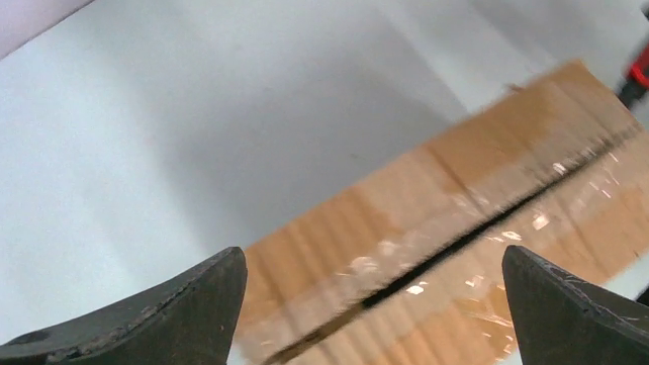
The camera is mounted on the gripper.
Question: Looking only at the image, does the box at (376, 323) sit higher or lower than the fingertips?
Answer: lower

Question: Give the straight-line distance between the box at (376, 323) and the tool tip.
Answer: approximately 10.9 cm

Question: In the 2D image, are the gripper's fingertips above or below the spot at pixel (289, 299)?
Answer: above

